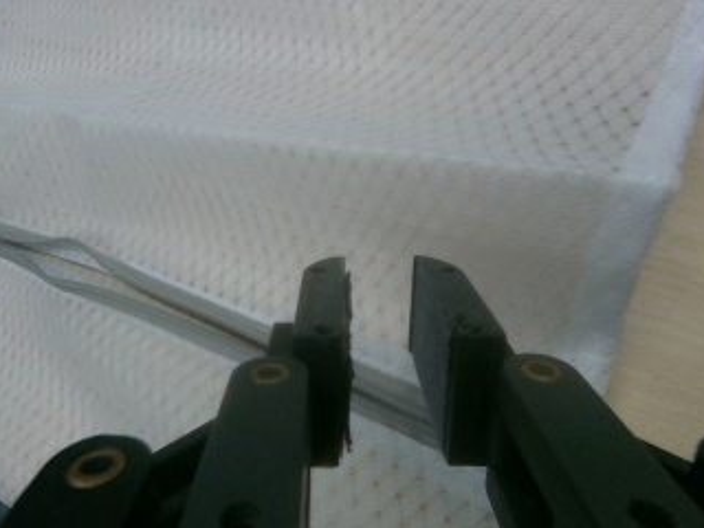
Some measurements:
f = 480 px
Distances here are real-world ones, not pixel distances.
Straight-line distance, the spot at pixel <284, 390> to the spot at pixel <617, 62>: 5.7in.
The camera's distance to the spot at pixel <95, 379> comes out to 7.3in.
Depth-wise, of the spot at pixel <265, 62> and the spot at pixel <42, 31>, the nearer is the spot at pixel <265, 62>.
